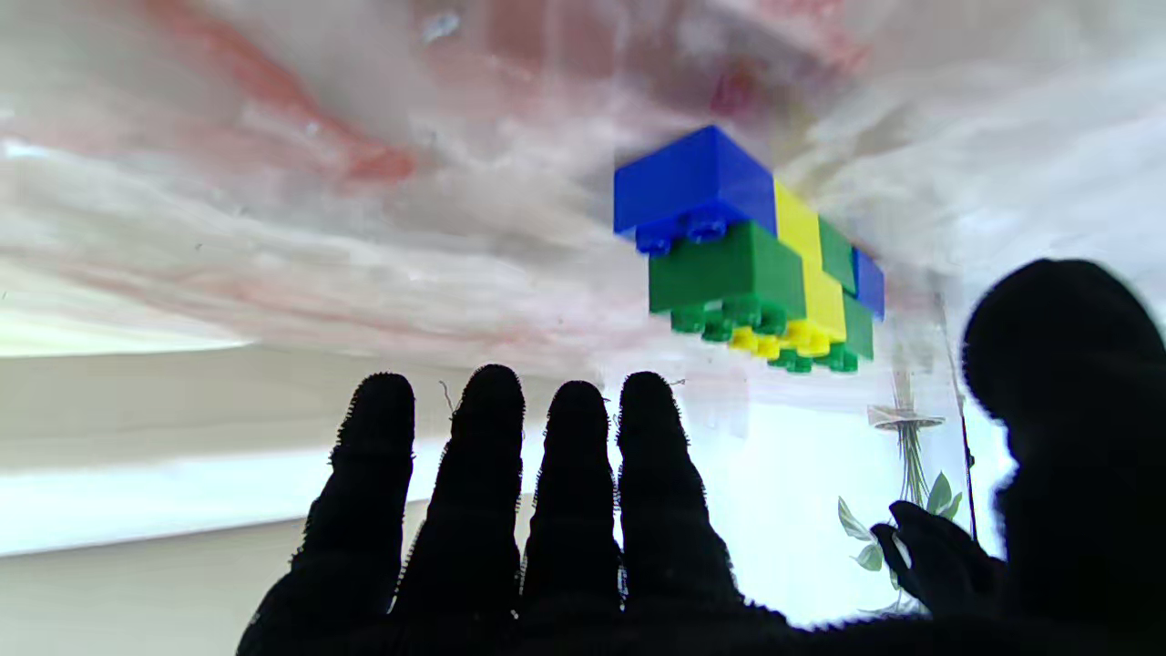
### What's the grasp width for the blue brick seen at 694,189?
2.6 centimetres

